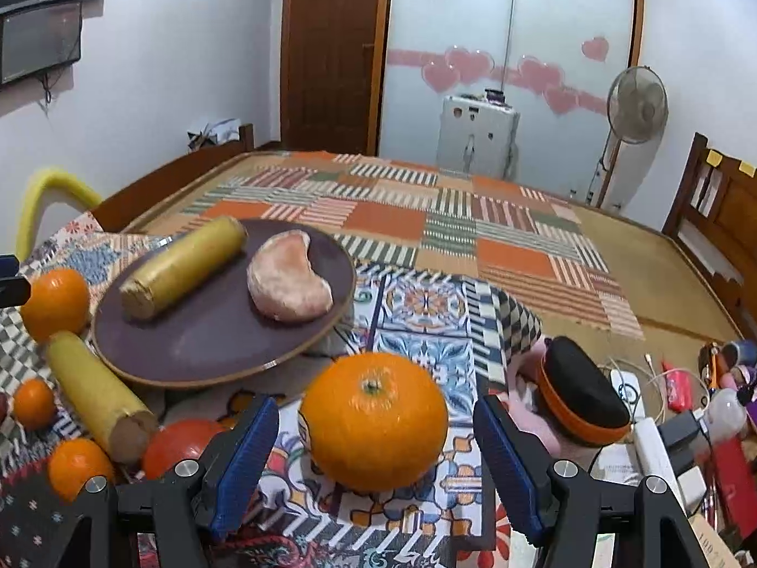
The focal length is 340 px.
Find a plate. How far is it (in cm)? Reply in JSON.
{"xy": [214, 338], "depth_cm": 19.4}
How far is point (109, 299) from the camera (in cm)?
19.8
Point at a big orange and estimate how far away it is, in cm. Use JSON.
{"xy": [372, 422], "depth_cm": 11.8}
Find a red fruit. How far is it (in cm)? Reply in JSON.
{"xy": [184, 439], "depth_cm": 10.7}
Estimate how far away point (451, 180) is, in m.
1.063
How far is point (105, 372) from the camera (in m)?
0.136
